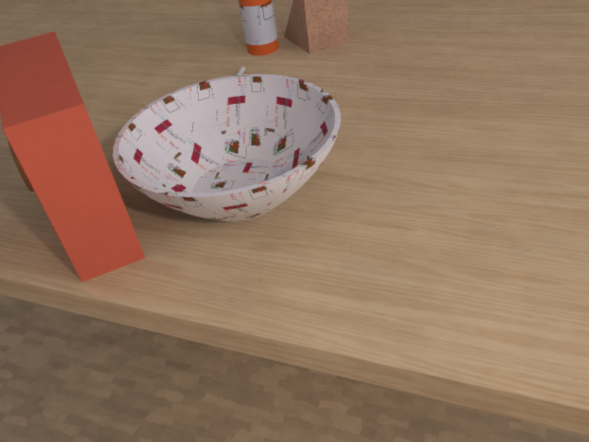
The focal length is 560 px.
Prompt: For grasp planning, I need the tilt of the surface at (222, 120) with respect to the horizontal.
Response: 51°

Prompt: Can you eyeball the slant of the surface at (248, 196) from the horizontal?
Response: 67°

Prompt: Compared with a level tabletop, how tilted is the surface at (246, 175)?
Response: 0°

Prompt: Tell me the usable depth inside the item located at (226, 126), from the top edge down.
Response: 6.5 centimetres

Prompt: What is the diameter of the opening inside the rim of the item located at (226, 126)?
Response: 18.9 centimetres

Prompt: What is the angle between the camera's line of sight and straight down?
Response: 50°

